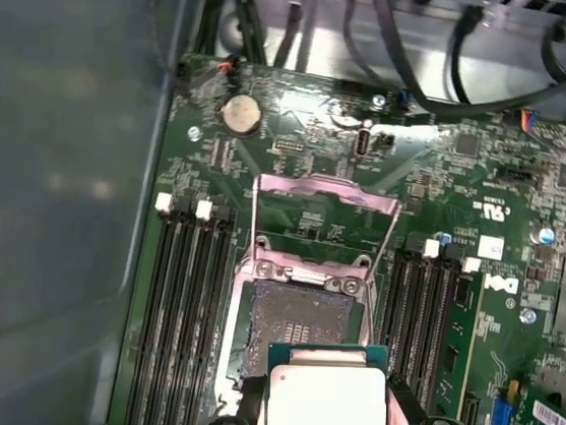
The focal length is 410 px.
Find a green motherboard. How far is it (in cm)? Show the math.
Location: (495, 205)
Edge pixels: (143, 244), (553, 318)
Apparent size = √((553 - 143)² + (318 - 244)²) = 417 px
Real size ≈ 22.4 cm
Distance from the camera = focal length · real size / apparent size = 410 · 22.4 / 417 = 22.0 cm
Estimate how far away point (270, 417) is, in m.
0.143
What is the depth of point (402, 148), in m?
0.218
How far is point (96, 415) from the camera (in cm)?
20.7
